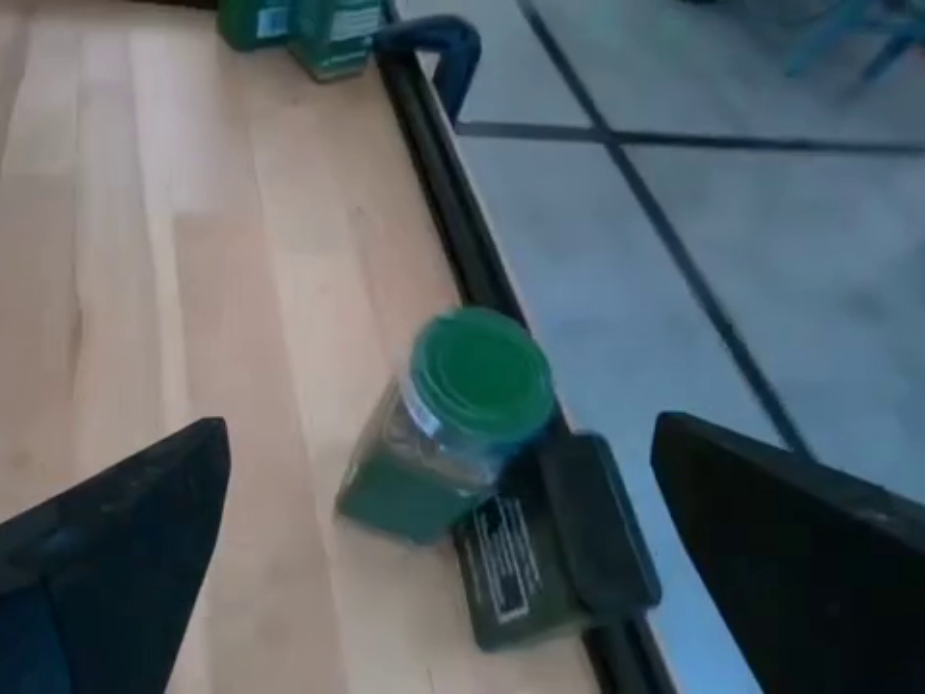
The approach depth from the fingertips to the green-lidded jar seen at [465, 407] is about 7 cm.
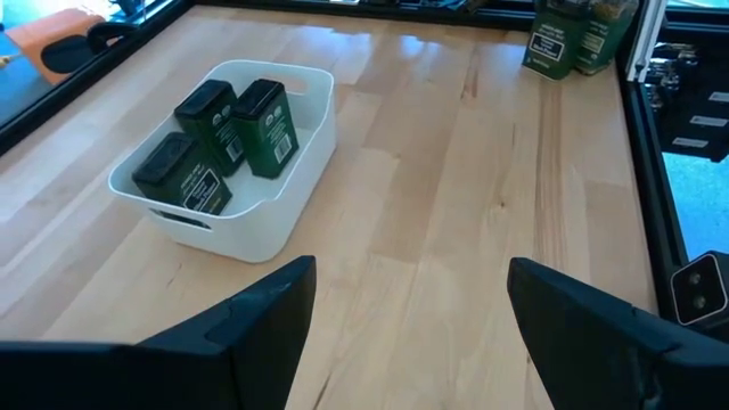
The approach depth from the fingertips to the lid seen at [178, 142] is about 21 cm.
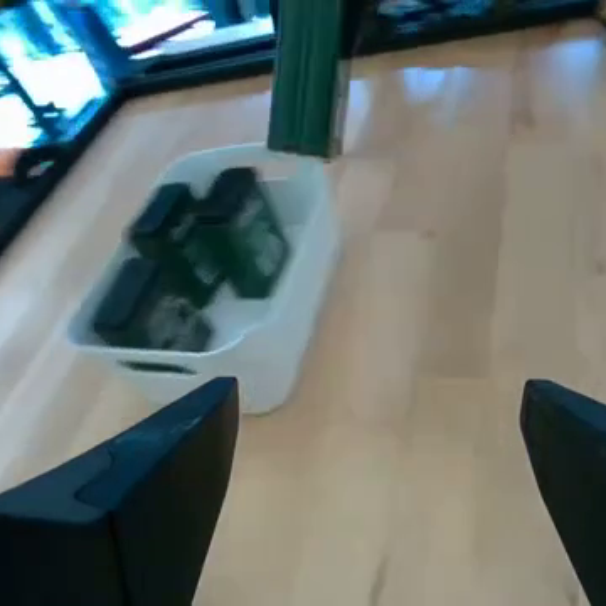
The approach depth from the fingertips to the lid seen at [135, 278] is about 24 cm.
